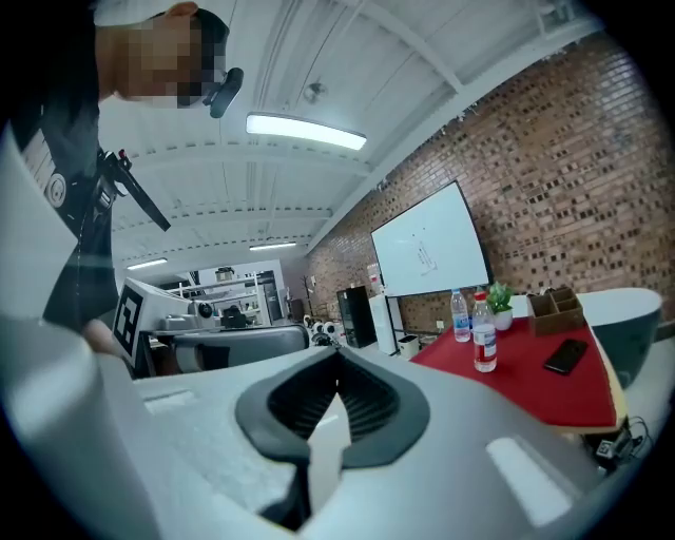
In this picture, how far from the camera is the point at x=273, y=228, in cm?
Looks like 392.7 centimetres.
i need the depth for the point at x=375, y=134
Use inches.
Depth: 70.5 inches.
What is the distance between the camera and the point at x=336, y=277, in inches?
Roughly 149.9 inches from the viewpoint.
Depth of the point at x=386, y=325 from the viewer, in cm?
Close to 211.8 centimetres.
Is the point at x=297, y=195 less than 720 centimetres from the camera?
Yes.
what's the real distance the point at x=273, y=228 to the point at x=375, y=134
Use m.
They're about 3.177 metres apart.
